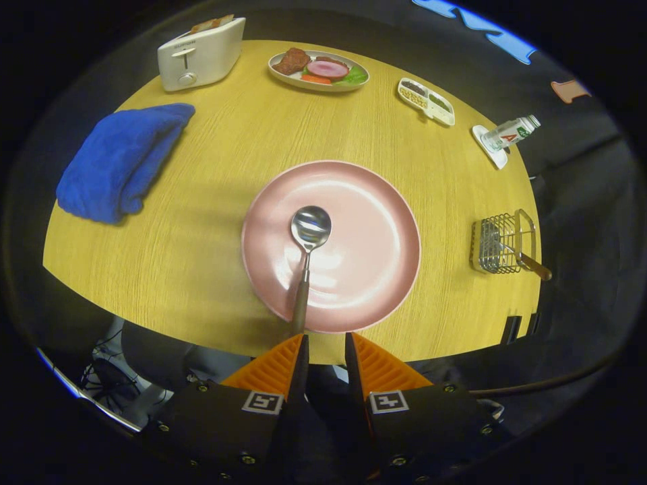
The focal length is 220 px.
Between the pink plate at (365, 202) and the coaster at (501, 159), the greater distance from the camera belongs to the coaster.
Measured in 3D, the distance from the surface at (315, 144) to the small divided tray at (426, 100) is 13.7 inches.
The camera is separated from the small divided tray at (426, 100) by 14.4 inches.
